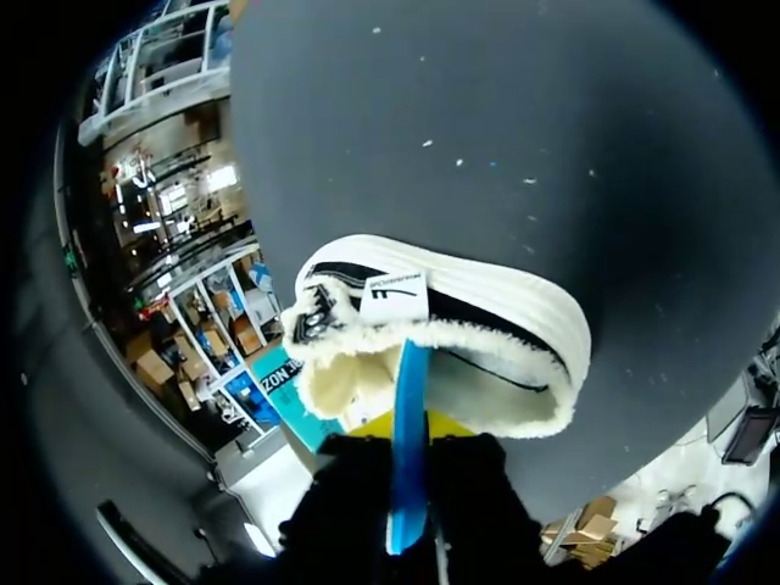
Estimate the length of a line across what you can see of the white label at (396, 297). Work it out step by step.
True size ≈ 3.6 cm
Edges: (361, 301), (427, 295)
Size in the image = sqrt((427 - 361)^2 + (301 - 295)^2) = 66 px
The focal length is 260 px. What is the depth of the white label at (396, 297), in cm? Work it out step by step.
Distance = focal length * true size / size in the image = 260 * 3.6 / 66 = 14.2 cm
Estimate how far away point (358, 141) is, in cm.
15.7
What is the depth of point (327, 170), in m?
0.20
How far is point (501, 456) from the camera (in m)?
0.06
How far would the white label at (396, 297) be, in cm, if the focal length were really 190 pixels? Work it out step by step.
Distance = focal length * true size / size in the image = 190 * 3.6 / 66 = 10.4 cm
